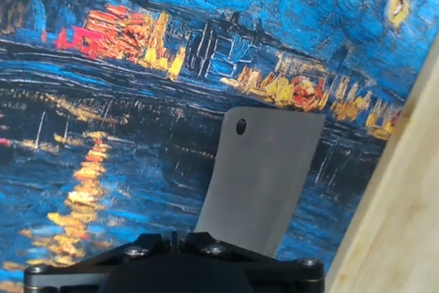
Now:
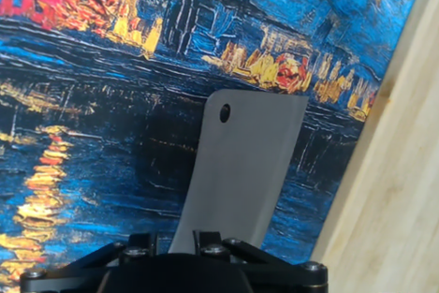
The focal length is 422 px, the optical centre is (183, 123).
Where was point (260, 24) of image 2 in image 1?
[275, 51]
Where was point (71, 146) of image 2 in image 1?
[110, 148]
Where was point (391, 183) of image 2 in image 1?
[416, 199]
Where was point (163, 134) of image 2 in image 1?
[186, 142]
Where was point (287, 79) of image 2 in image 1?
[303, 98]
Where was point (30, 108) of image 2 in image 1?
[78, 117]
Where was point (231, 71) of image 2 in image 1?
[247, 91]
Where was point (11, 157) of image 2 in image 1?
[64, 154]
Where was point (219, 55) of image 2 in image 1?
[236, 77]
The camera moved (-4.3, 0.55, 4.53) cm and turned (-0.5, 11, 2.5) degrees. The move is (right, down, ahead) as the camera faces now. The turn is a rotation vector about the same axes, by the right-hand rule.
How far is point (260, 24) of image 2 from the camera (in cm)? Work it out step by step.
In image 1: (275, 51)
Lens distortion: small
Corrected for the turn = (275, 51) rotated by (0.5, -11, -2.5) degrees = (189, 47)
Shift in x = 189 - 260 = -71 px
Pixels from centre = 189 - 183 = 6 px
Depth = (focal length * move right - pixels from centre * move ahead) / shift = (422 * (-4.3) - 6 * 4.53) / (-71) = (-1814.6 - 27.18) / (-71) = -1841.78 / (-71) = 25.9 cm
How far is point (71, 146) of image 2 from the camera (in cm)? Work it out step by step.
In image 1: (110, 148)
Lens distortion: small
Corrected for the turn = (110, 148) rotated by (0.5, -11, -2.5) degrees = (24, 151)
Shift in x = 24 - 71 = -47 px
Pixels from centre = 24 - 183 = -159 px
Depth = (focal length * move right - pixels from centre * move ahead) / shift = (422 * (-4.3) - (-159) * 4.53) / (-47) = (-1814.6 - (-720.27)) / (-47) = -1094.33 / (-47) = 23.3 cm
